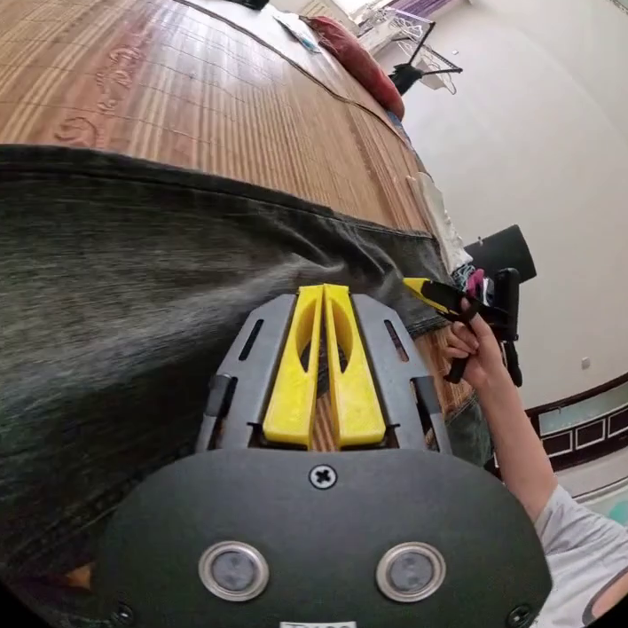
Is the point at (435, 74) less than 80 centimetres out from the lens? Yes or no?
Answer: no
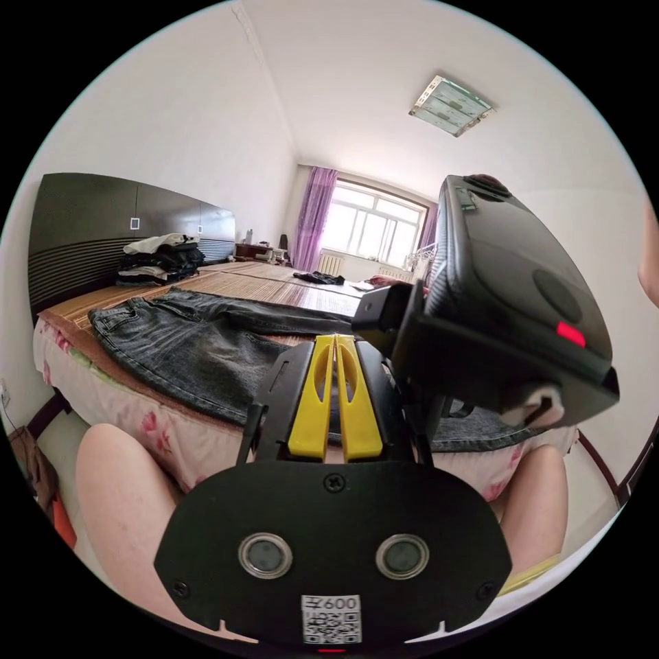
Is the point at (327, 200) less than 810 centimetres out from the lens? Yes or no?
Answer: yes
